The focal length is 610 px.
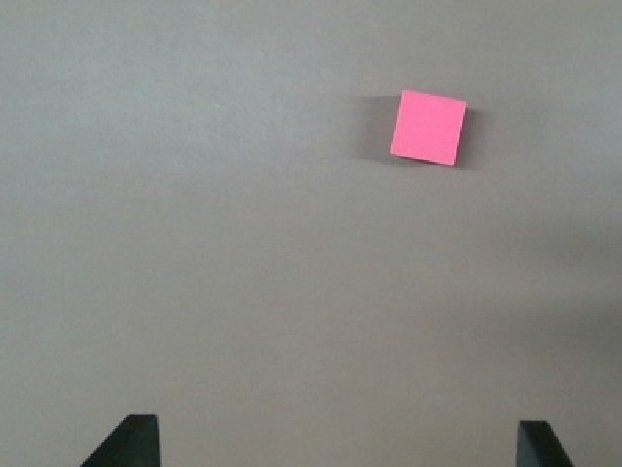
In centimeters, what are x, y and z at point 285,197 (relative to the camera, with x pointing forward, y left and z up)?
(63.5, 2.5, 3.7)

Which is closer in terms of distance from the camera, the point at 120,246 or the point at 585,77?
the point at 585,77

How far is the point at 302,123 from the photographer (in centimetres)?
62.3

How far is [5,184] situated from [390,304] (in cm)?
42.3

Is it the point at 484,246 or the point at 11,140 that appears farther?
the point at 11,140

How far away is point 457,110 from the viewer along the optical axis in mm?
544

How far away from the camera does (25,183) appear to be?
669 millimetres

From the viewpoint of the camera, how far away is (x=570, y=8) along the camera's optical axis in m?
0.573

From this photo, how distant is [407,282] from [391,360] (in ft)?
0.283

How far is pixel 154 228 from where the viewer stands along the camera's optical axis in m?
0.657

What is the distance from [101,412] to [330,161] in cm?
37.1

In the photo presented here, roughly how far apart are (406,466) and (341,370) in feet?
0.418

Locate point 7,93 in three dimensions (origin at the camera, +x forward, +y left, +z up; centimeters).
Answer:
(65.9, 31.2, 14.5)

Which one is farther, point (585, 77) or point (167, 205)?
point (167, 205)

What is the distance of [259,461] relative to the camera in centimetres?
67.5

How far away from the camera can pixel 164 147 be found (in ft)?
2.115

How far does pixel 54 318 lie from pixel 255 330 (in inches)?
8.56

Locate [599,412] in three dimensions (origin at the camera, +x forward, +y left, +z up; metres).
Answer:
(0.620, -0.307, -0.191)

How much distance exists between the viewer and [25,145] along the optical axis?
66.4cm

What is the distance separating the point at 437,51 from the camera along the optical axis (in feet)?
1.955

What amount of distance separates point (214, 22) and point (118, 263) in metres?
0.269
